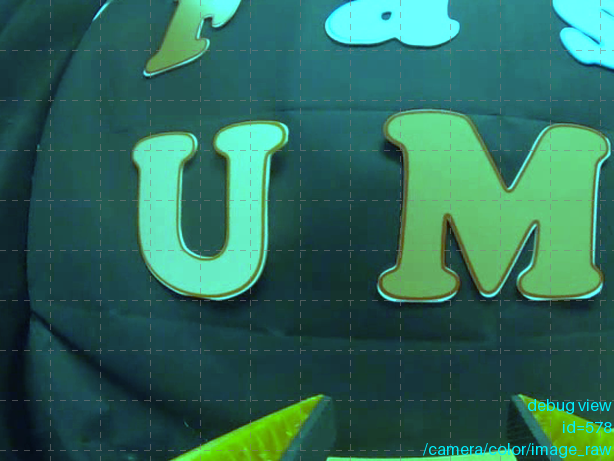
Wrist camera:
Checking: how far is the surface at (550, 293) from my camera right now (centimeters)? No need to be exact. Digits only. 47
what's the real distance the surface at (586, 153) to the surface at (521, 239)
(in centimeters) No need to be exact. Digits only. 21
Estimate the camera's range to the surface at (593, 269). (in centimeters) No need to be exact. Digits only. 45
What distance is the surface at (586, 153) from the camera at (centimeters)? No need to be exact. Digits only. 46
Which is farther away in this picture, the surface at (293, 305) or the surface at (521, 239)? surface at (293, 305)
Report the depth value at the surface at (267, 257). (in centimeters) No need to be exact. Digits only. 59
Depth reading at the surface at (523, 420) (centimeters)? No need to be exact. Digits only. 9
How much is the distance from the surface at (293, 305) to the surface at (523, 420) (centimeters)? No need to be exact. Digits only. 50
